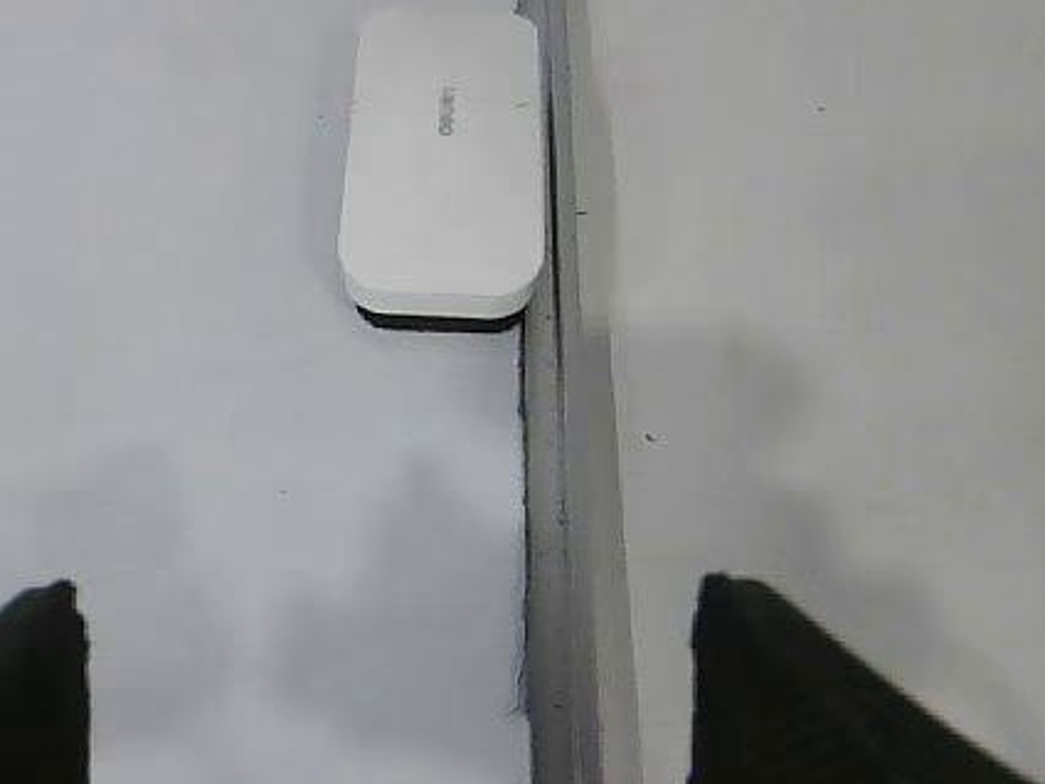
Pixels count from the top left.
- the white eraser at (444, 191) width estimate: 6.1 cm
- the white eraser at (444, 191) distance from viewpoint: 37.0 cm
